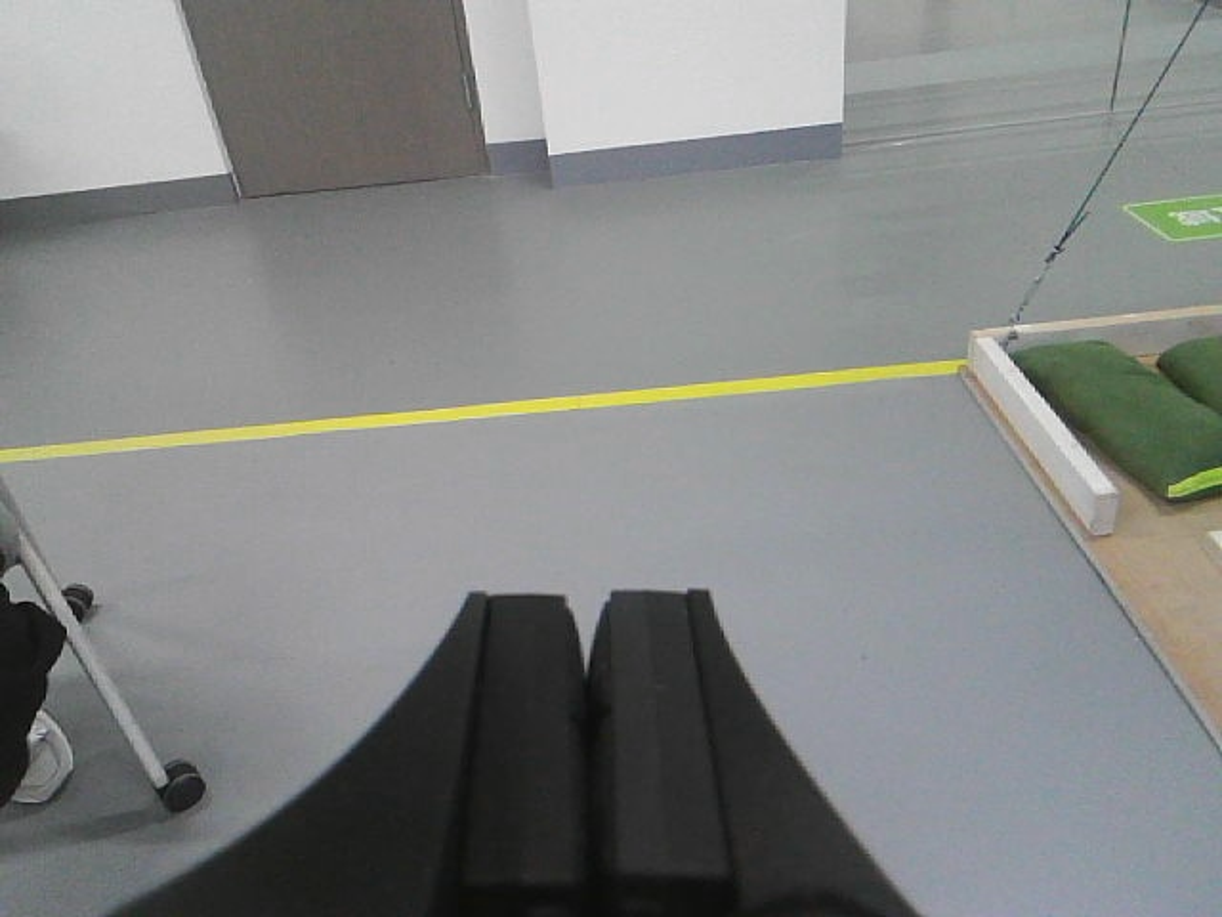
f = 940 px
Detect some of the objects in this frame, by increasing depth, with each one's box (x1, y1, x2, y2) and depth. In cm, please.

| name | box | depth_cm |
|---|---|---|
| white shoe | [11, 711, 74, 804] | 123.8 |
| wooden cornhole board | [962, 306, 1222, 749] | 132.9 |
| green bean bag | [1014, 342, 1222, 502] | 143.0 |
| green bean bag | [1157, 336, 1222, 413] | 162.2 |
| brown door | [183, 0, 487, 197] | 326.8 |

